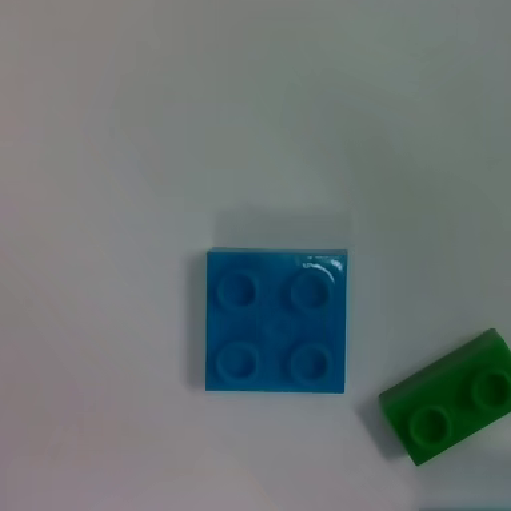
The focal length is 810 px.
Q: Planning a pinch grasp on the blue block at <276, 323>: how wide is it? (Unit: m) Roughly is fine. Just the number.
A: 0.03
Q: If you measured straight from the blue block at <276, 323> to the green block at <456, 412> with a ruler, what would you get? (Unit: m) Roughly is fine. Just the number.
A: 0.04
